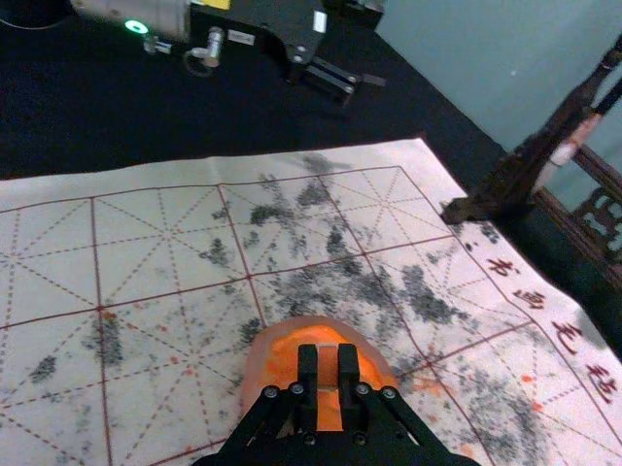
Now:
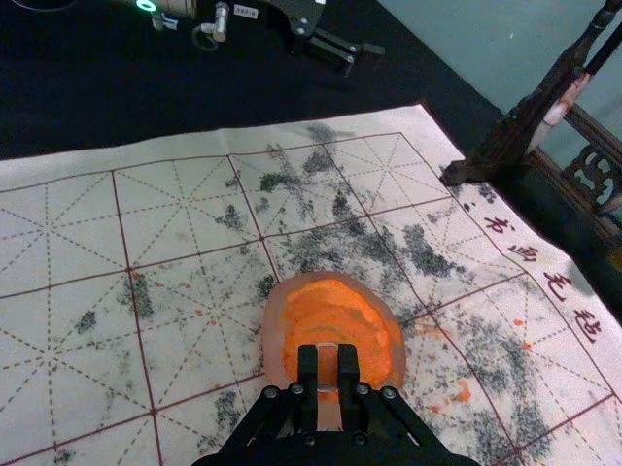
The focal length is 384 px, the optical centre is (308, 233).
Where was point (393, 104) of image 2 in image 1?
[392, 136]
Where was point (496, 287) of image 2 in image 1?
[501, 338]
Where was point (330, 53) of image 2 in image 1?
[328, 83]
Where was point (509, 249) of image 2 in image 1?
[514, 294]
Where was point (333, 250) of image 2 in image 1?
[326, 292]
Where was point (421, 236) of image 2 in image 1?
[420, 278]
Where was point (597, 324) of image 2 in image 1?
[612, 382]
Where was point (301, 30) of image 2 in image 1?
[298, 58]
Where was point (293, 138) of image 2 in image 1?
[288, 168]
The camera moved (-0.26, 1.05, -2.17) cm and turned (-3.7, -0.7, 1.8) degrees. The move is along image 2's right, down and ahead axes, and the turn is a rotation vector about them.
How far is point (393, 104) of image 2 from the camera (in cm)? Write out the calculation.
Match in image 1: (392, 136)
Lens distortion: small
Without the rotation = (392, 136) rotated by (3.7, 0.7, -1.8) degrees = (395, 106)
Disparity in x = 395 - 393 = 2 px, too small to triangulate
Estimated depth ≈ 45.4 cm
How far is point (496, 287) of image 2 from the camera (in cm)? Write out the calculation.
Match in image 1: (501, 338)
Lens distortion: small
Without the rotation = (501, 338) rotated by (3.7, 0.7, -1.8) degrees = (507, 306)
Disparity in y = 306 - 287 = 19 px
Pixels from centre = 306 - 233 = 73 px
Depth = (focal length * move down - pixels from centre * move ahead) / disparity = (384 * 1.05 - 73 * (-2.17)) / 19 = (403.2 - (-158.41)) / 19 = 561.61 / 19 = 29.6 cm
